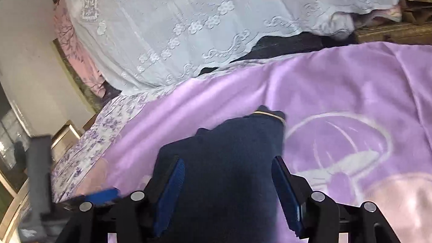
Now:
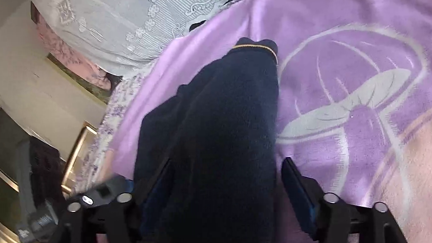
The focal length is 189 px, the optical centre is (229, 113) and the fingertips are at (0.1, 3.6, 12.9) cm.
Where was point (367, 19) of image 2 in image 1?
[359, 110]
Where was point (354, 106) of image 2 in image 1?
[336, 172]
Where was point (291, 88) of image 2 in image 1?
[292, 151]
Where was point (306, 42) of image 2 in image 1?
[309, 119]
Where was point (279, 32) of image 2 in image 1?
[289, 105]
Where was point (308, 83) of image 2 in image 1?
[306, 150]
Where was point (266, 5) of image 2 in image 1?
[282, 78]
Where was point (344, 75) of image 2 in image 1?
[333, 149]
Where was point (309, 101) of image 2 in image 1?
[305, 163]
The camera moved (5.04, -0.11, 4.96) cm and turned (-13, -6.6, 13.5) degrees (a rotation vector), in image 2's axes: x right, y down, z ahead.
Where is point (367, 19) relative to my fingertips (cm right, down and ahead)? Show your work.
In image 1: (359, 110)
Lens distortion: too large to triangulate
Depth by eye: about 12.0 cm
Right of the camera: about 12.6 cm
Down from the camera: about -8.6 cm
Offset = (right, down, depth) - fingertips = (12.6, -8.6, 12.0) - (0.1, 3.6, 12.9) = (12.5, -12.2, -0.9) cm
Would closing now pinch that exact spot? no
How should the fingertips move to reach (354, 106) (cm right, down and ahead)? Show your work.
In image 1: (336, 172)
Lens distortion: too large to triangulate
Depth by eye: about 11.0 cm
Right of the camera: about 8.7 cm
Down from the camera: about -0.5 cm
Offset = (right, down, depth) - fingertips = (8.7, -0.5, 11.0) - (0.1, 3.6, 12.9) = (8.6, -4.1, -1.9) cm
Would closing now pinch that exact spot? no
